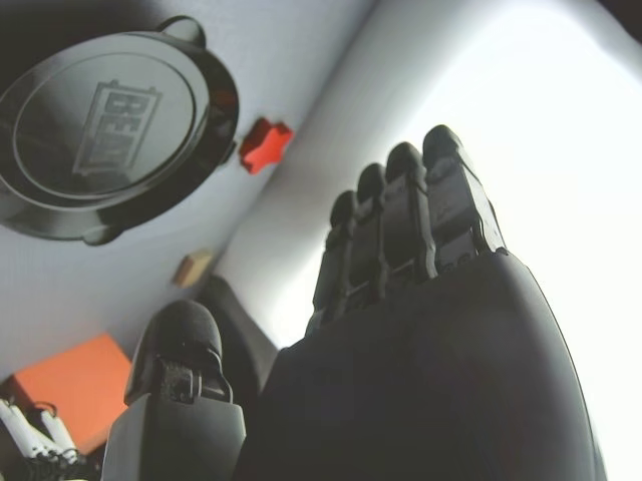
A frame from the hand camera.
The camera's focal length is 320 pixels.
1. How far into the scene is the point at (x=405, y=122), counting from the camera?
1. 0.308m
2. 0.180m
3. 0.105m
1.
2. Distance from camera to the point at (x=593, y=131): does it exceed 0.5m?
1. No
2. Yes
1.
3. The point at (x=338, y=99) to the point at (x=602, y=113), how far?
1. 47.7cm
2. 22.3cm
2.
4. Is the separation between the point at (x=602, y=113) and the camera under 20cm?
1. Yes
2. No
2.
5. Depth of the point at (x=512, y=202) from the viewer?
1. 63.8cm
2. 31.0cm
2.
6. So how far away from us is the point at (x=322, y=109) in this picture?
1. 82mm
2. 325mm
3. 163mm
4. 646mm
2.
